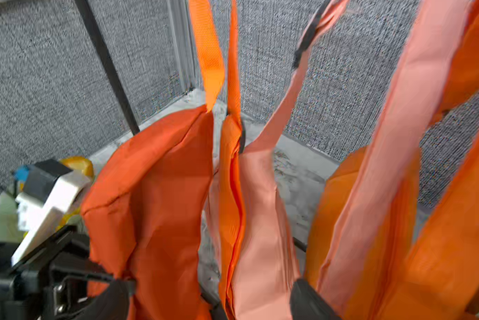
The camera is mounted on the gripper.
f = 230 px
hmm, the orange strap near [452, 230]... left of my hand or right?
right
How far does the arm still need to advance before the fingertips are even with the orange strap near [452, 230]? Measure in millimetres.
24
